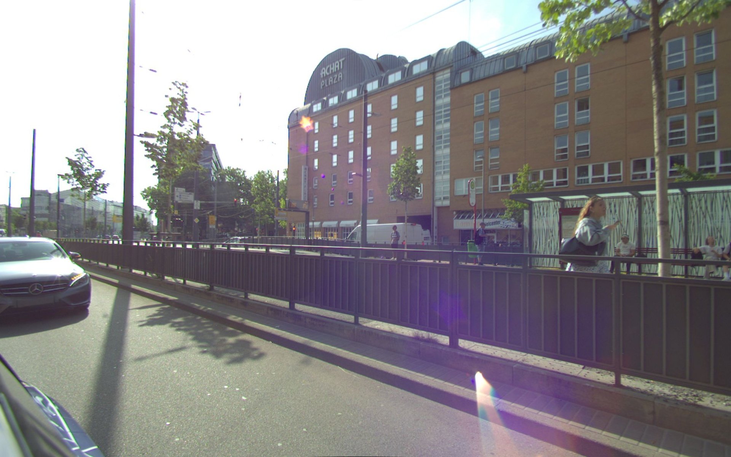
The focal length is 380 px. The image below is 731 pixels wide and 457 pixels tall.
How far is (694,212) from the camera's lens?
11.8 m

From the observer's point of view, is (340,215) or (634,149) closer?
(634,149)

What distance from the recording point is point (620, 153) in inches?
1171

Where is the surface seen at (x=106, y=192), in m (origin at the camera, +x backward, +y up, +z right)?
(-20.69, 1.81, -13.78)

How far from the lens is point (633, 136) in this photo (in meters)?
29.2

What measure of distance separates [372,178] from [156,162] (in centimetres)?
3836

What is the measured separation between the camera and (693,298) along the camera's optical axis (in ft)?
8.46

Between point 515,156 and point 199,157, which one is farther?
point 515,156

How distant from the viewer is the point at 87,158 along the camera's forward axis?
20.0m

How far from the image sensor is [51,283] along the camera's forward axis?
7.29 metres

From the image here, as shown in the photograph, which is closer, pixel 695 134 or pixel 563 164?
pixel 695 134

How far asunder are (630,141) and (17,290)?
35958mm

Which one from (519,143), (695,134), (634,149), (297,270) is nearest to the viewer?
(297,270)

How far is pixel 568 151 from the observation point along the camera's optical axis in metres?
32.4

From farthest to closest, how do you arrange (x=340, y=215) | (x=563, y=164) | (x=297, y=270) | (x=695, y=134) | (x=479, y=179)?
(x=340, y=215), (x=479, y=179), (x=563, y=164), (x=695, y=134), (x=297, y=270)

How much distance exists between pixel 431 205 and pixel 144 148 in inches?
1339

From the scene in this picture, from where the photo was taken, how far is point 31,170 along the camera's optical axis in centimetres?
3063

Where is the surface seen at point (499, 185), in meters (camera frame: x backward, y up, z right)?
(-36.89, 3.95, 13.55)

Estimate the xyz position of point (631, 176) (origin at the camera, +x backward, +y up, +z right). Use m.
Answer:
(-29.33, 3.84, 20.95)

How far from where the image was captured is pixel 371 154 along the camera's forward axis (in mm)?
49020

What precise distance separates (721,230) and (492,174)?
2645 cm

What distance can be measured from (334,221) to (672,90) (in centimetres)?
5109

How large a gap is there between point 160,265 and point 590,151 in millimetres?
32968
